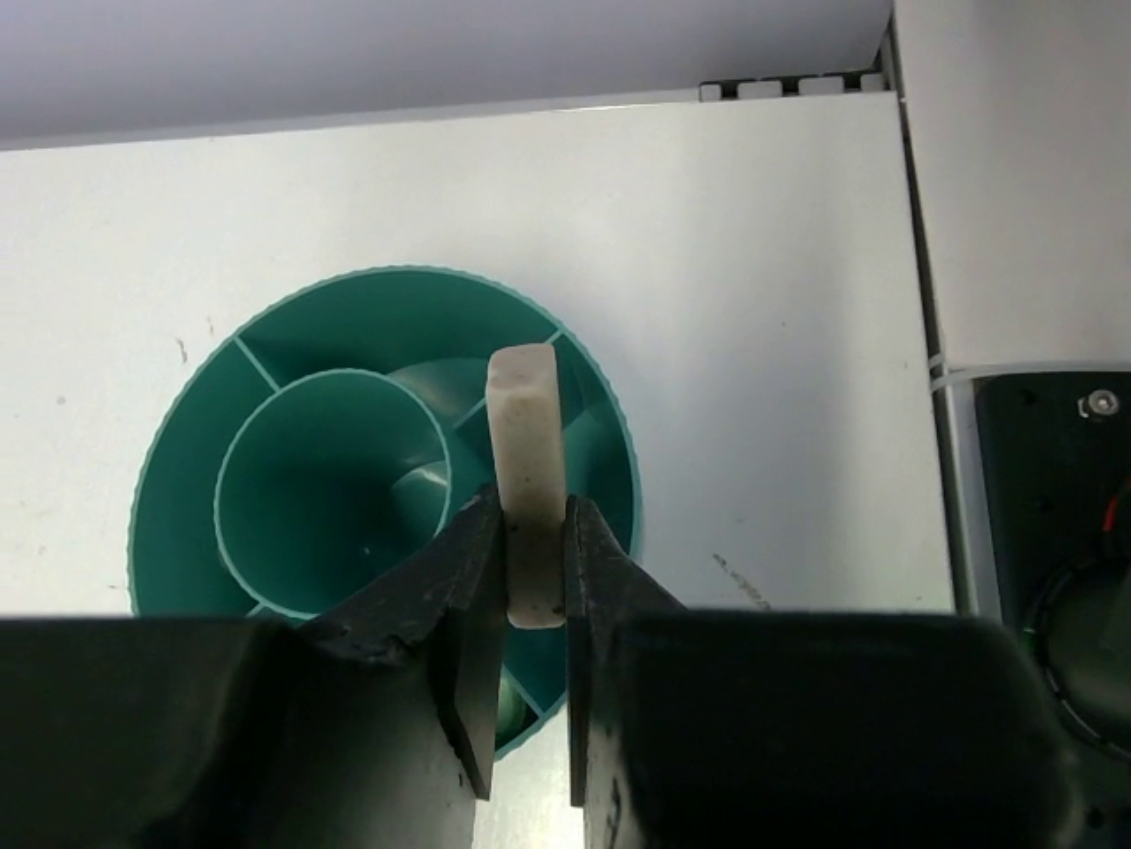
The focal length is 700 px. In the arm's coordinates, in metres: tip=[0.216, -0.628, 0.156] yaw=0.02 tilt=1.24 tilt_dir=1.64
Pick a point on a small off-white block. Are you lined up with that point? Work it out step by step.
Small off-white block: at (523, 405)
Spot straight below the gripper: (537, 508)
Gap right in the image ≈ 0.004 m
Gap up in the image ≈ 0.010 m
Image right, in the arm's axes = (cos(yaw), sin(yaw)) = (cos(0.02), sin(0.02)) = (1.000, 0.020)
Image up, in the arm's axes = (-sin(yaw), cos(yaw)) = (-0.020, 1.000)
Move = gap right × image right + gap up × image up = 0.004 × (1.000, 0.020) + 0.010 × (-0.020, 1.000) = (0.004, 0.010) m
Target = tip + move = (0.216, -0.628) + (0.004, 0.010) = (0.220, -0.618) m
Length of the move = √(0.004² + 0.010²) = 0.011 m
Lined up (within 0.02 m)? 0.011 < 0.02, so yes
